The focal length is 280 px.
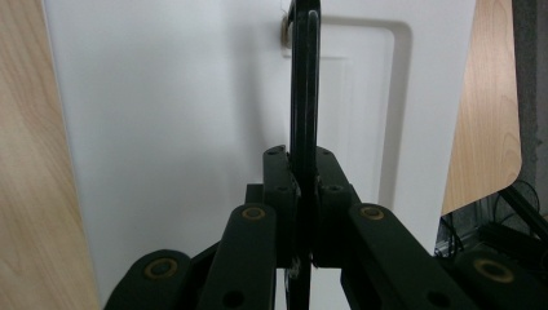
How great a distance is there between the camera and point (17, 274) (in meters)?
0.205

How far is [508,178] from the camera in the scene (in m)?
0.308

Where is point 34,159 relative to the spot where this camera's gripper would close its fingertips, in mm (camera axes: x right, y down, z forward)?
(-176, -3, 82)

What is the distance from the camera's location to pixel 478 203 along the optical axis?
1111 millimetres

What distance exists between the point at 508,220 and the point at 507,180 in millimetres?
1132

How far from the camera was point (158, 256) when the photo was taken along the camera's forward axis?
0.198 ft

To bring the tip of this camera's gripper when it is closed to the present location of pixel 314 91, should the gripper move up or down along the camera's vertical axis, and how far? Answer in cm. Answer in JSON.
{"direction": "up", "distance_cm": 2.5}

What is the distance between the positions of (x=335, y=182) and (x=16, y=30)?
22.5cm

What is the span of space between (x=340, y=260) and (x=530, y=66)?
1.401m

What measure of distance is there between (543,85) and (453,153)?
120.2cm

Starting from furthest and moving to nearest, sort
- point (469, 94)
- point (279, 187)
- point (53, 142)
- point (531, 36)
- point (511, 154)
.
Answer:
1. point (531, 36)
2. point (511, 154)
3. point (469, 94)
4. point (53, 142)
5. point (279, 187)

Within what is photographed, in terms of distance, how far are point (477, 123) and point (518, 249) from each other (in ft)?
3.603

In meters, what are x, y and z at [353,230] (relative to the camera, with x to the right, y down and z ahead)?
(0.020, 0.019, 0.070)

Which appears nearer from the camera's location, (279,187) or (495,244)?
(279,187)

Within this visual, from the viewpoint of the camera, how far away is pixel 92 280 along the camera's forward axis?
0.219 m

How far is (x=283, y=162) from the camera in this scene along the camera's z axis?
10.1 cm

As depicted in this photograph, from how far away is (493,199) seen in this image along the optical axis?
3.694 ft

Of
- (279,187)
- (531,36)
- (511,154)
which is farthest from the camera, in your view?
(531,36)

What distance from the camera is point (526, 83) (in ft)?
3.471

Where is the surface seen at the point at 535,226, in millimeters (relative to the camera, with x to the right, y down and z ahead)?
(900, 247, 959)

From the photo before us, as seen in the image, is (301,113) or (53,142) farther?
(53,142)

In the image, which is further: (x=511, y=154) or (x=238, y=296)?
(x=511, y=154)

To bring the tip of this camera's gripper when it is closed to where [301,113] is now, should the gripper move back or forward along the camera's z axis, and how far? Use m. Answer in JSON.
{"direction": "back", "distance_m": 0.028}

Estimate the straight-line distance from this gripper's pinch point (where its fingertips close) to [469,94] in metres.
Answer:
0.255

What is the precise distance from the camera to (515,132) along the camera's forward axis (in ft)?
0.978

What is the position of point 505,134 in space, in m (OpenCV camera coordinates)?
(0.247, -0.021, 0.296)
